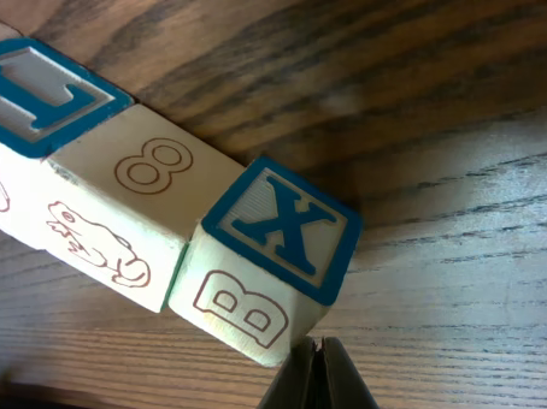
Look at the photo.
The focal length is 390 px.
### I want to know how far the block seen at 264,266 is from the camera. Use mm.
75 millimetres.

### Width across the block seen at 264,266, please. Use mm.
30 millimetres.

